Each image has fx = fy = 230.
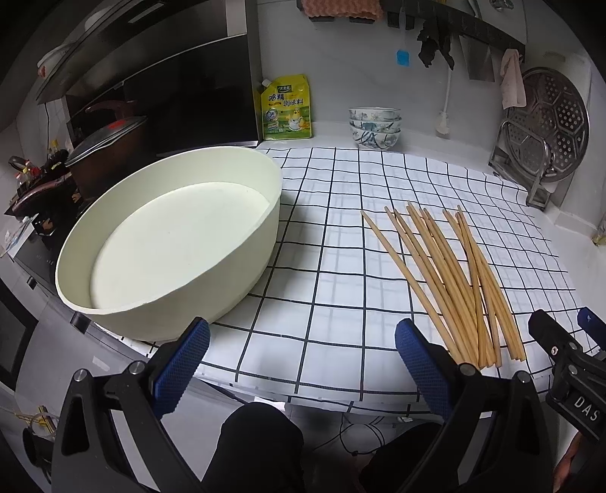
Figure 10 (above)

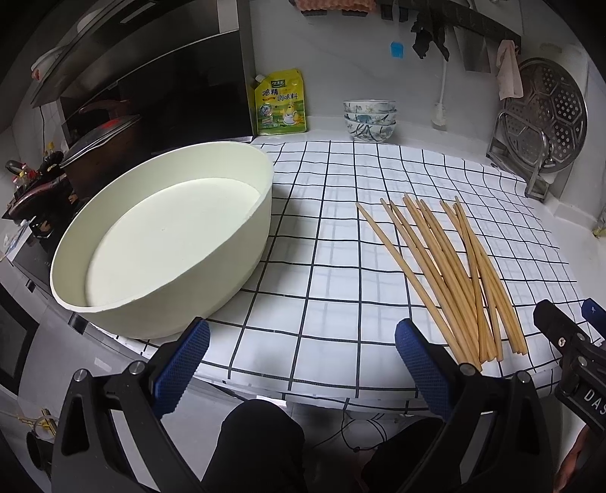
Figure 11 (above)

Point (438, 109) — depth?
around 0.436m

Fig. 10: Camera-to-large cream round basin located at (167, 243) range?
around 0.241m

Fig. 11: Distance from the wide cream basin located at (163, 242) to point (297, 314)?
around 0.173m

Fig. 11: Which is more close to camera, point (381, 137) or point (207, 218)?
point (207, 218)

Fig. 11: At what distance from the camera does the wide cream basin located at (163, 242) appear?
around 0.232m

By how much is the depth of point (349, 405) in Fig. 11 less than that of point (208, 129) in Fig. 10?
0.372m

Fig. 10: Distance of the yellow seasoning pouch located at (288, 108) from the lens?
around 0.504m

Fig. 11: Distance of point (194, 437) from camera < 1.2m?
yes

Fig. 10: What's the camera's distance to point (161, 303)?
around 0.127m

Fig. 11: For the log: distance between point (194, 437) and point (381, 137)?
around 1.162m

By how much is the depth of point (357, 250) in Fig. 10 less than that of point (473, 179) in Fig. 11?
0.100m

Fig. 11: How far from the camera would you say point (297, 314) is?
around 0.193m

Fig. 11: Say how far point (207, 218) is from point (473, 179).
around 0.478m

